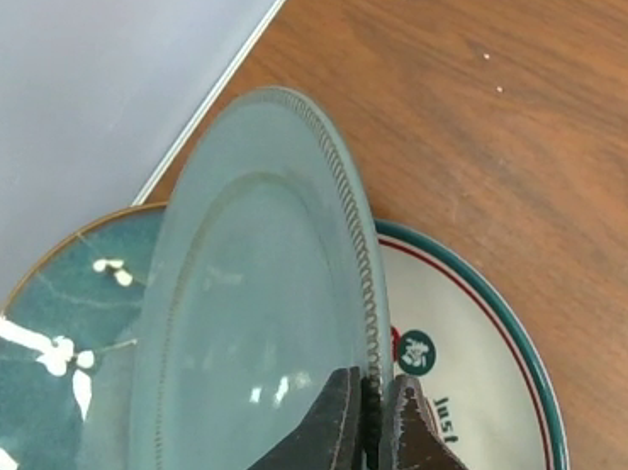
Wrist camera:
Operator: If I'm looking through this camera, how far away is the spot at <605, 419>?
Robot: around 27.4 centimetres
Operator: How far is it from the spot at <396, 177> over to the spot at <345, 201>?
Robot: around 17.2 centimetres
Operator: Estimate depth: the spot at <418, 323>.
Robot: around 25.7 centimetres
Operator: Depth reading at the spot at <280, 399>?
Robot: around 18.8 centimetres
